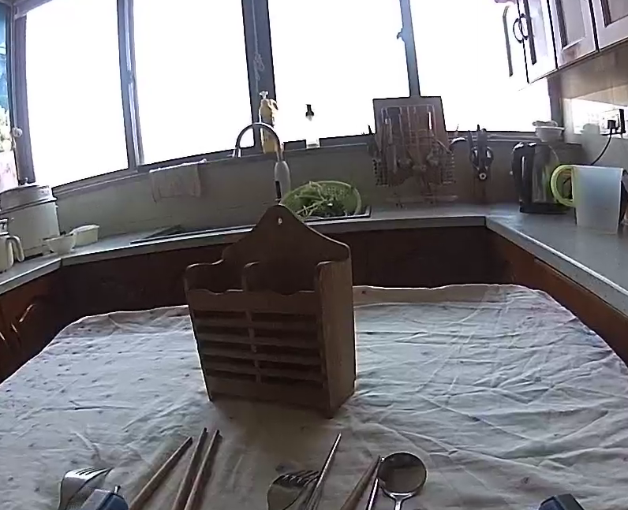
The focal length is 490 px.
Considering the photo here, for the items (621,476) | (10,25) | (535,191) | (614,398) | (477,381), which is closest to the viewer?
(621,476)

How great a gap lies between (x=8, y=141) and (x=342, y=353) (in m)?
2.512

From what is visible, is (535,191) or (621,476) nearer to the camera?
(621,476)

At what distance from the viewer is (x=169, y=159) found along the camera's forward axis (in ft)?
7.406

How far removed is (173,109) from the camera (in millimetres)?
2239

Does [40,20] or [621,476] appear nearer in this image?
[621,476]

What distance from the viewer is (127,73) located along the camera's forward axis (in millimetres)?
2200

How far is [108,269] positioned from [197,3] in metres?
1.422

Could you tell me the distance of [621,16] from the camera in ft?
2.885

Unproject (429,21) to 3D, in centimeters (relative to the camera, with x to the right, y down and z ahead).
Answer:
(50.6, -109.9, 201.5)

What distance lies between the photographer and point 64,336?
0.760 metres

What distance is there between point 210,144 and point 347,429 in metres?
2.037

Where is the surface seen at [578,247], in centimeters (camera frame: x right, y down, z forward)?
(50.9, -3.5, 84.6)

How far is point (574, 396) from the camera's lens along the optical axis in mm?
392

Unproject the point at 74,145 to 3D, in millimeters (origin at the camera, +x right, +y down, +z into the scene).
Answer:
(-1244, -628, 2304)

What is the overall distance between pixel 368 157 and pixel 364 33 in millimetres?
638

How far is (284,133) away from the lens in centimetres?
209.1

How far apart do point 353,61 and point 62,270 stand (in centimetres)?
149.2

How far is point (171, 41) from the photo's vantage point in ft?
7.148

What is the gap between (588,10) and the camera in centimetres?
101.3

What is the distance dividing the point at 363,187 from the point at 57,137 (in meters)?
1.645

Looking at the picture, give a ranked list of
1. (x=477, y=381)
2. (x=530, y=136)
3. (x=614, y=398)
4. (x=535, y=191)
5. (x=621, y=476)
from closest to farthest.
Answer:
(x=621, y=476) < (x=614, y=398) < (x=477, y=381) < (x=535, y=191) < (x=530, y=136)

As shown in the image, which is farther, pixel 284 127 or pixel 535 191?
pixel 284 127
